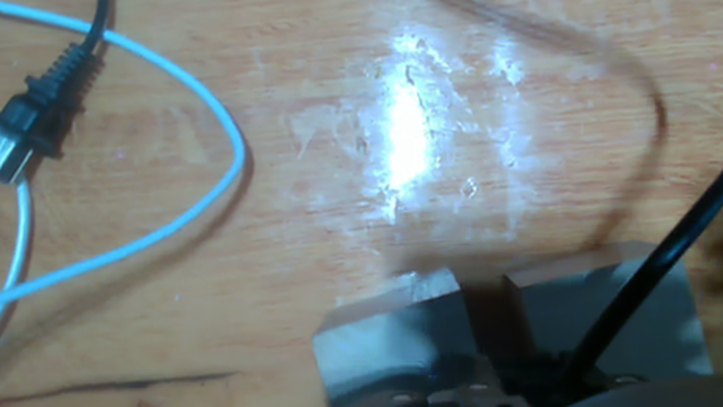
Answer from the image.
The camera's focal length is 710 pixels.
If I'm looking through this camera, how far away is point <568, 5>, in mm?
It's roughly 264 millimetres from the lens.
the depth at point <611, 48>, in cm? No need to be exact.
Maybe 26 centimetres.
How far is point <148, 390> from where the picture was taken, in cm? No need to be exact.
28 centimetres or so.
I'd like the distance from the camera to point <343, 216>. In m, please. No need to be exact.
About 0.27 metres from the camera.
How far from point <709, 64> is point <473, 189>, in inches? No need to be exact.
4 inches
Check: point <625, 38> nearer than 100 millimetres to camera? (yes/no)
No.
